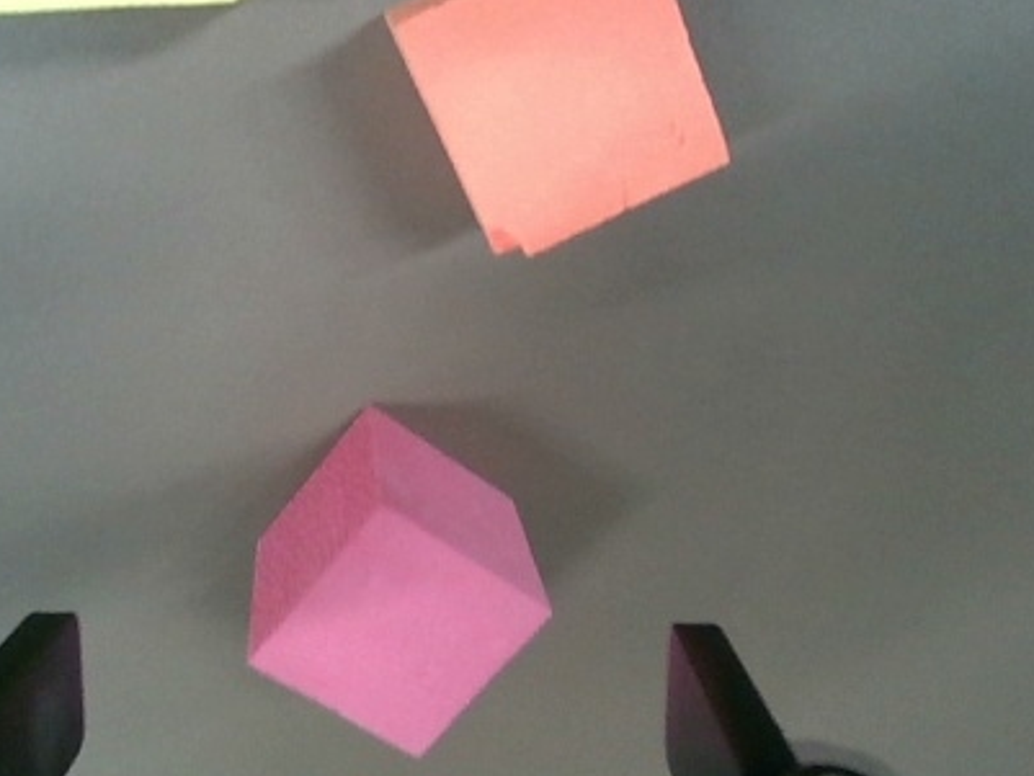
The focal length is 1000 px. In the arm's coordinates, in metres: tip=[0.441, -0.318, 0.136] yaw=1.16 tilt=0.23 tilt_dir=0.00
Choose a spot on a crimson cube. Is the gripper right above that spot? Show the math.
Crimson cube: pixel (398, 578)
Going straight down, the gripper lands at: (358, 357)
Gap right in the image ≈ 0.008 m
Gap up in the image ≈ -0.040 m
Image right, in the arm's axes = (cos(yaw), sin(yaw)) = (cos(1.16), sin(1.16)) = (0.399, 0.917)
Image up, in the arm's axes = (-sin(yaw), cos(yaw)) = (-0.917, 0.399)
Move = gap right × image right + gap up × image up = 0.008 × (0.399, 0.917) + (-0.040) × (-0.917, 0.399) = (0.040, -0.009) m
Goal = tip + move = (0.441, -0.318) + (0.040, -0.009) = (0.481, -0.327) m
Length of the move = √(0.040² + (-0.009)²) = 0.041 m
Lined up (within 0.02 m)? 0.041 ≥ 0.02, so no
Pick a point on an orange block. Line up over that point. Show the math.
Orange block: pixel (560, 76)
Going straight down, the gripper lands at: (358, 357)
Gap right in the image ≈ 0.047 m
Gap up in the image ≈ 0.087 m
Image right, in the arm's axes = (cos(yaw), sin(yaw)) = (cos(1.16), sin(1.16)) = (0.399, 0.917)
Image up, in the arm's axes = (-sin(yaw), cos(yaw)) = (-0.917, 0.399)
Move = gap right × image right + gap up × image up = 0.047 × (0.399, 0.917) + 0.087 × (-0.917, 0.399) = (-0.061, 0.078) m
Goal = tip + move = (0.441, -0.318) + (-0.061, 0.078) = (0.380, -0.240) m
Length of the move = √((-0.061)² + 0.078²) = 0.099 m
Lined up before the move (within 0.02 m)? 0.099 ≥ 0.02, so no
